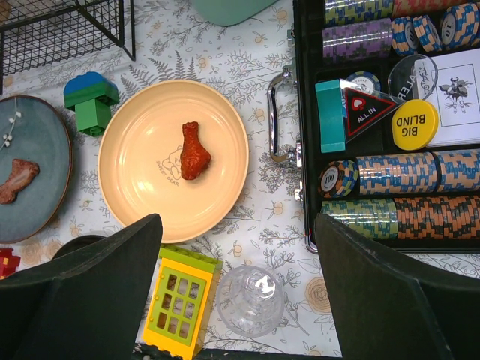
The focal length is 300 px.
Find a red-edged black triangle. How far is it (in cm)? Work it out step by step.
Location: (365, 108)
Endpoints: (347, 112), (390, 109)
Size in the image = √((390 - 347)² + (112 - 109)²) = 43 px
Real size ≈ 4.3 cm
Distance from the camera = focal length × real size / size in the image = 300 × 4.3 / 43 = 30.0 cm
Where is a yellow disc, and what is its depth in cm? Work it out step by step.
Location: (415, 119)
Endpoints: (415, 99), (415, 149)
Size in the image = 149 - 99 = 50 px
Real size ≈ 4.9 cm
Distance from the camera = focal length × real size / size in the image = 300 × 4.9 / 50 = 29.4 cm
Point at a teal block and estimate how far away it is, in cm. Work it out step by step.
Location: (94, 114)
Endpoints: (91, 99), (96, 135)
Size in the image = √((96 - 91)² + (135 - 99)²) = 36 px
Real size ≈ 4.8 cm
Distance from the camera = focal length × real size / size in the image = 300 × 4.8 / 36 = 40.0 cm
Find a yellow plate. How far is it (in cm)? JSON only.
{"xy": [140, 180], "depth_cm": 38.3}
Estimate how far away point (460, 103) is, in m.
0.28
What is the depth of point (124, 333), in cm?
10.2
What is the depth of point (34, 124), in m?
0.43
